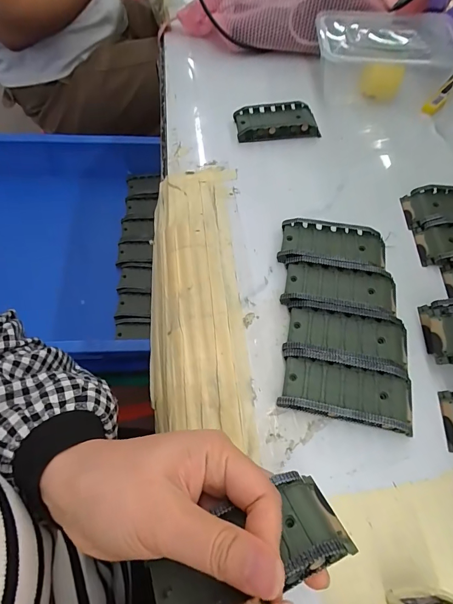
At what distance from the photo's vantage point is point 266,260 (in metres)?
0.324

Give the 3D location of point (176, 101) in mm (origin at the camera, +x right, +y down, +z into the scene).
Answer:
(-64, -254, 440)

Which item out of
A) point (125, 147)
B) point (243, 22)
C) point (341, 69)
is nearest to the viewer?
point (341, 69)

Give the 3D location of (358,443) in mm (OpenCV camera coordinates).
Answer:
(95, 102, 249)

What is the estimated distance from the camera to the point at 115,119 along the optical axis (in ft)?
2.534

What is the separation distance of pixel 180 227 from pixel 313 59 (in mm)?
343

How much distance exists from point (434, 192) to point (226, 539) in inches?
14.06

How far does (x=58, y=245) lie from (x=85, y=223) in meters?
0.074

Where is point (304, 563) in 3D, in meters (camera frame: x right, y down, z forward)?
(0.035, 0.117, 0.156)

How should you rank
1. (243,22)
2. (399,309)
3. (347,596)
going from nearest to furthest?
(347,596), (399,309), (243,22)

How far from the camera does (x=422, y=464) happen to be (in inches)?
9.52

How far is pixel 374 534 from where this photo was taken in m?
0.223

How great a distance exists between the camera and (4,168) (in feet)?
1.866

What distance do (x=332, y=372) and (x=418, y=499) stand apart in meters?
0.097

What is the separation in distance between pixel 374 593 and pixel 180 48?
0.627 m

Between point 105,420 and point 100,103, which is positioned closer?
point 105,420

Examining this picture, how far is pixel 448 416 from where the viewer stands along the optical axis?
0.255 metres

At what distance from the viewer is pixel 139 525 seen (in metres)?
0.153

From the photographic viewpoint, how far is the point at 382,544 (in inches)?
8.67

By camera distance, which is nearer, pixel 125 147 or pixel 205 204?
pixel 205 204

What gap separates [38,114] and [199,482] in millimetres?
856

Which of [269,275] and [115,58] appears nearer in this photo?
[269,275]

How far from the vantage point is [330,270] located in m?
0.304
